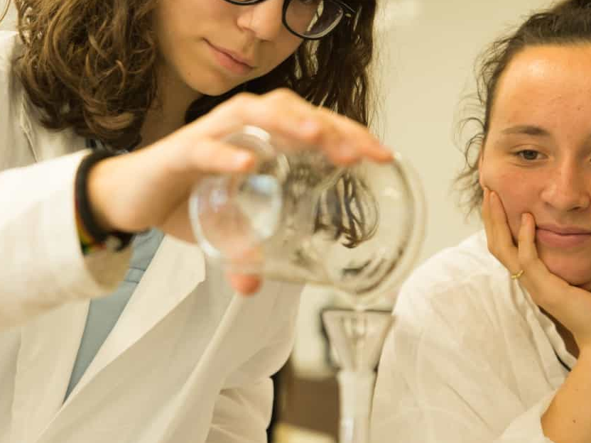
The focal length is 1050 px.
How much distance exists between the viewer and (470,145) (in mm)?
1848

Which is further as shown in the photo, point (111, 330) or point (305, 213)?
point (111, 330)

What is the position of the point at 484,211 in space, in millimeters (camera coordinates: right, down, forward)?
(291, -16, 1612)

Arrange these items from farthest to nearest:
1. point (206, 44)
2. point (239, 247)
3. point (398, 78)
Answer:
point (398, 78) > point (206, 44) > point (239, 247)

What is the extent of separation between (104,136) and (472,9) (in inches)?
154

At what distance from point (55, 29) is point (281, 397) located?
6.97 ft

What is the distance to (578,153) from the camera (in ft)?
4.90

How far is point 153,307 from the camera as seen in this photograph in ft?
4.33

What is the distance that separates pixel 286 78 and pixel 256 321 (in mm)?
377

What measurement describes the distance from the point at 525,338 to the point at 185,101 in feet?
2.05

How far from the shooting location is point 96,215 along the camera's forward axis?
0.84 meters

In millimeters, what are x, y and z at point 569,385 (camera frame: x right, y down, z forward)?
(382, 228, 1464)

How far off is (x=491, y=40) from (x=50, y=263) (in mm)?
1209

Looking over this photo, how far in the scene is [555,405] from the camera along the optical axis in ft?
4.79

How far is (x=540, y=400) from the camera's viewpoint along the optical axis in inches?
60.9

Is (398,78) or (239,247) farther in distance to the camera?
(398,78)

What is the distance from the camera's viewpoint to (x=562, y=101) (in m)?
1.51

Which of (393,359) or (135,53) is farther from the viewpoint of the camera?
(393,359)

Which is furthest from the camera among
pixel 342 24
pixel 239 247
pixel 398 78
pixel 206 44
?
pixel 398 78

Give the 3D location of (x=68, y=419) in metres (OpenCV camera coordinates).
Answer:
(-0.28, 0.24, 1.30)

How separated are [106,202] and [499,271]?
971 millimetres

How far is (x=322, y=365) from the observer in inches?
214

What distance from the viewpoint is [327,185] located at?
803mm
